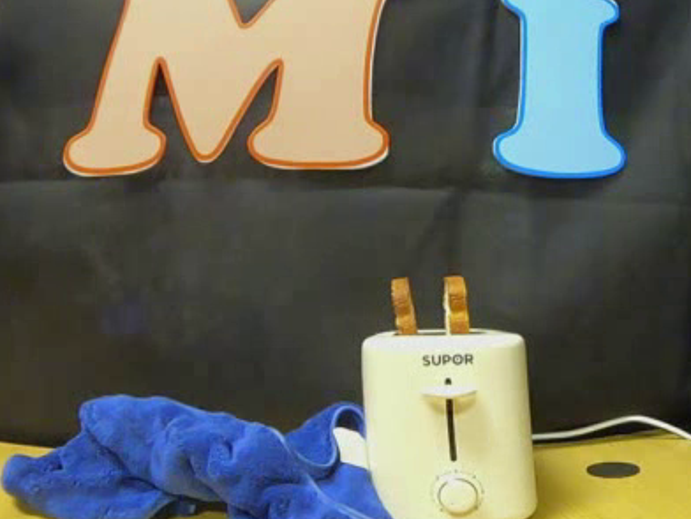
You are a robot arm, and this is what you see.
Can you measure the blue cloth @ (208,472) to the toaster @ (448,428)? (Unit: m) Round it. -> Somewhere around 0.20 m.
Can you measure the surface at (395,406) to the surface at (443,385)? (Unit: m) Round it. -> Somewhere around 0.04 m.
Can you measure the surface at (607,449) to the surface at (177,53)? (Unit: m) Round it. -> Somewhere around 0.77 m.
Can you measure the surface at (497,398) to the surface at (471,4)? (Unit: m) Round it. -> Somewhere around 0.58 m.
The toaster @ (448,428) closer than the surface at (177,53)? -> yes
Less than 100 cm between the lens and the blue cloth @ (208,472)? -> yes
